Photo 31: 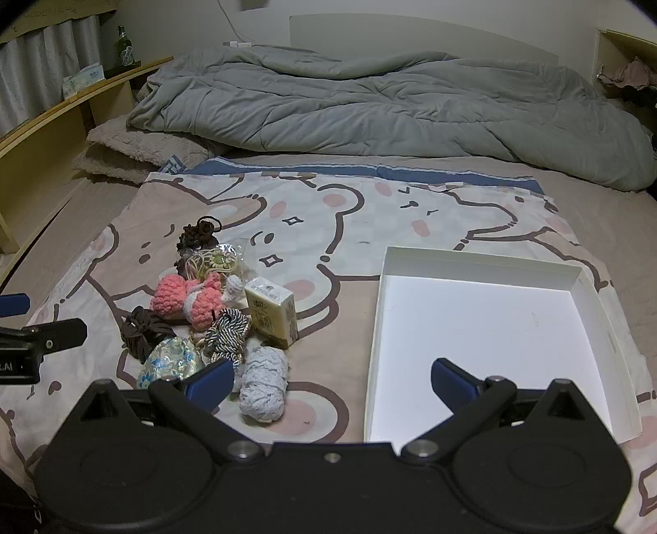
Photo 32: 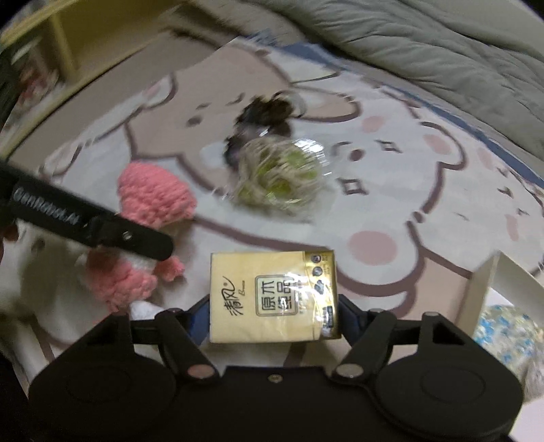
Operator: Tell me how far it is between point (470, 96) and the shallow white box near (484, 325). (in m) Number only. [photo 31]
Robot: 0.760
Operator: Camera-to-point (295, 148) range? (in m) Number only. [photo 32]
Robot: 0.222
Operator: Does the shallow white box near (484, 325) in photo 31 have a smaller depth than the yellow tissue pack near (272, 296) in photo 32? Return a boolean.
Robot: false
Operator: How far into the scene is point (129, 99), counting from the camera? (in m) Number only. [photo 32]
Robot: 0.359
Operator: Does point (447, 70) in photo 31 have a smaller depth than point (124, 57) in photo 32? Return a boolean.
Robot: false
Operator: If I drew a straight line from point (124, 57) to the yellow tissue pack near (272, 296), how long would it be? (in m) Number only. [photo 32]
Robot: 0.830
